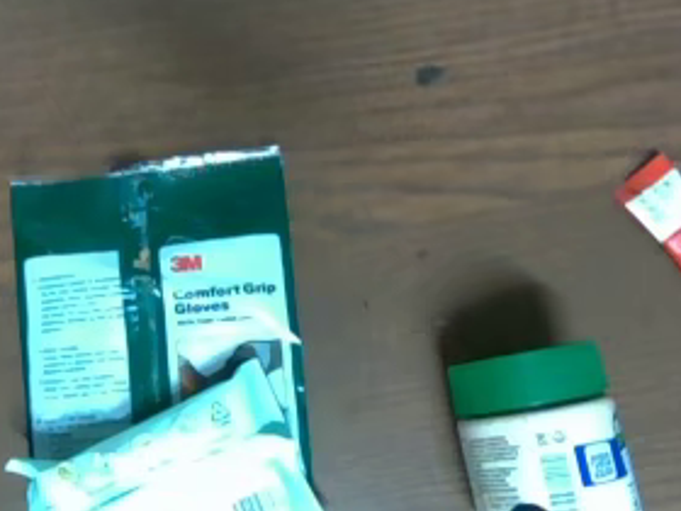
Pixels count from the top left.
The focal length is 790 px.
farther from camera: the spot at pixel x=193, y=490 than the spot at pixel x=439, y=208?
No
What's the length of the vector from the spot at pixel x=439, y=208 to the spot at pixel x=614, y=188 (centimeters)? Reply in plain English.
9.1 centimeters or so.
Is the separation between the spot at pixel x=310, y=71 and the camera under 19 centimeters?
No
